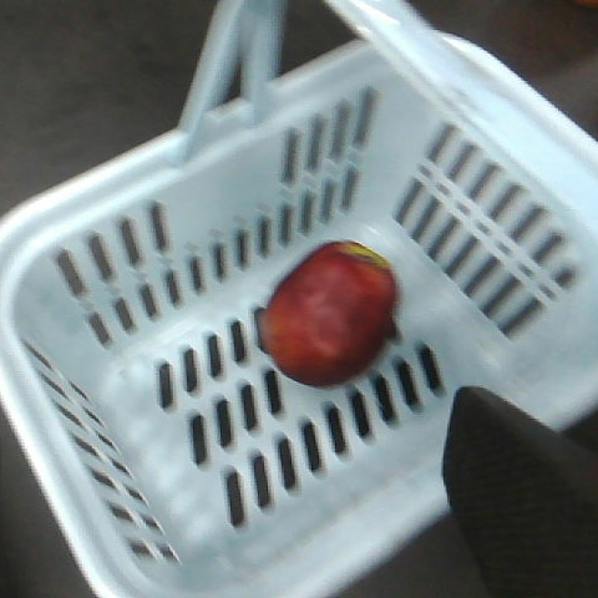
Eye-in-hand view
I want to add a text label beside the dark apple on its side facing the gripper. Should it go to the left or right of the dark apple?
Left.
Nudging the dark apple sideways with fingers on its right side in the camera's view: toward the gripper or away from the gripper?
Toward the gripper.
